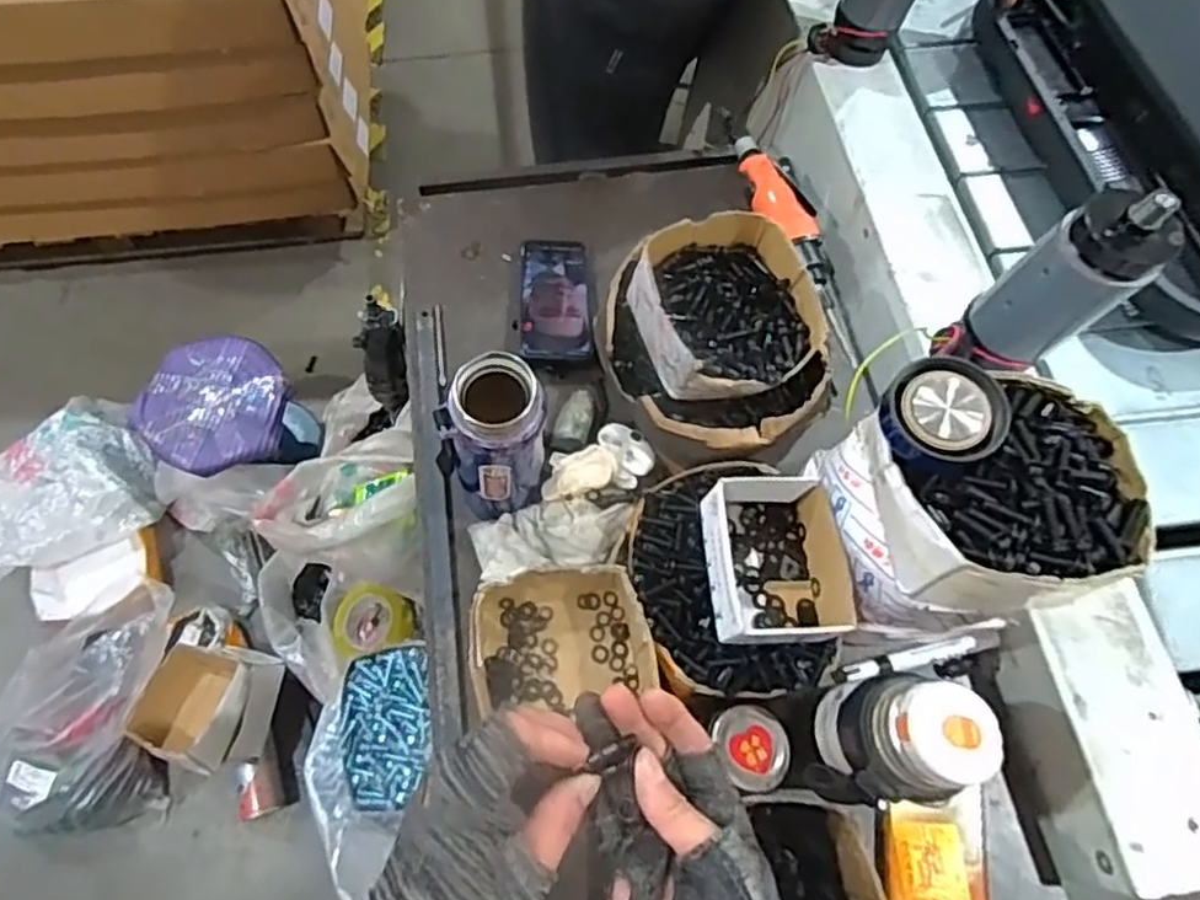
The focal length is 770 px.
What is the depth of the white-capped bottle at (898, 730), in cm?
50.5
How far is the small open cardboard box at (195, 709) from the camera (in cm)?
111.5
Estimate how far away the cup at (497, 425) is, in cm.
64.4
